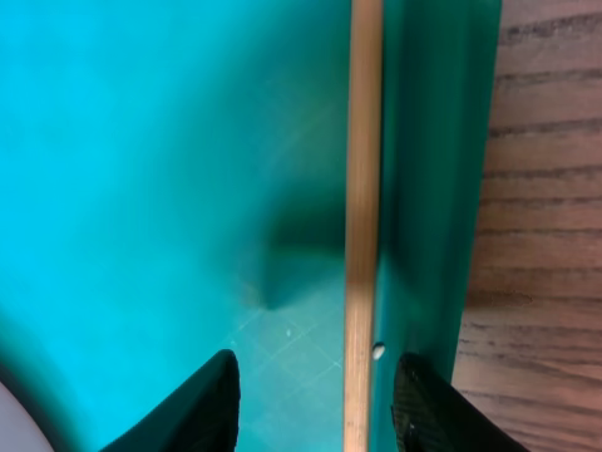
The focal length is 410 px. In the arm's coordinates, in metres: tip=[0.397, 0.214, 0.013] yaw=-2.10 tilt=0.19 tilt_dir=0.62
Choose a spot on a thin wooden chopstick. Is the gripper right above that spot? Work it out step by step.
Thin wooden chopstick: at (363, 214)
Going straight down, the gripper lands at: (324, 338)
Offset right in the picture ≈ 0.010 m
Offset up in the picture ≈ 0.037 m
Picture right, in the arm's axes = (cos(yaw), sin(yaw)) = (cos(-2.10), sin(-2.10)) = (-0.505, -0.863)
Picture up, in the arm's axes = (-sin(yaw), cos(yaw)) = (0.863, -0.505)
Move = offset right * picture right + offset up * picture up = 0.010 * (-0.505, -0.863) + 0.037 * (0.863, -0.505) = (0.027, -0.027) m
Goal = tip + move = (0.397, 0.214) + (0.027, -0.027) = (0.424, 0.187) m
Length of the move = sqrt(0.027^2 + (-0.027)^2) = 0.038 m
Lined up (within 0.02 m)? 0.038 >= 0.02, so no
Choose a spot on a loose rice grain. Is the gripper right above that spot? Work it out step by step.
Loose rice grain: at (380, 352)
Going straight down, the gripper lands at: (324, 338)
Offset right in the picture ≈ 0.015 m
Offset up in the picture ≈ -0.003 m
Picture right, in the arm's axes = (cos(yaw), sin(yaw)) = (cos(-2.10), sin(-2.10)) = (-0.505, -0.863)
Picture up, in the arm's axes = (-sin(yaw), cos(yaw)) = (0.863, -0.505)
Move = offset right * picture right + offset up * picture up = 0.015 * (-0.505, -0.863) + (-0.003) * (0.863, -0.505) = (-0.010, -0.011) m
Goal = tip + move = (0.397, 0.214) + (-0.010, -0.011) = (0.387, 0.203) m
Length of the move = sqrt((-0.010)^2 + (-0.011)^2) = 0.015 m
Lined up (within 0.02 m)? 0.015 < 0.02, so yes
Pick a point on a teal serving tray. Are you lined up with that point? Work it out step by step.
Teal serving tray: at (107, 188)
Going straight down, the gripper lands at: (324, 338)
Offset right in the picture ≈ -0.058 m
Offset up in the picture ≈ 0.037 m
Picture right, in the arm's axes = (cos(yaw), sin(yaw)) = (cos(-2.10), sin(-2.10)) = (-0.505, -0.863)
Picture up, in the arm's axes = (-sin(yaw), cos(yaw)) = (0.863, -0.505)
Move = offset right * picture right + offset up * picture up = -0.058 * (-0.505, -0.863) + 0.037 * (0.863, -0.505) = (0.061, 0.031) m
Goal = tip + move = (0.397, 0.214) + (0.061, 0.031) = (0.458, 0.245) m
Length of the move = sqrt(0.061^2 + 0.031^2) = 0.068 m
Lined up (within 0.02 m)? 0.068 >= 0.02, so no
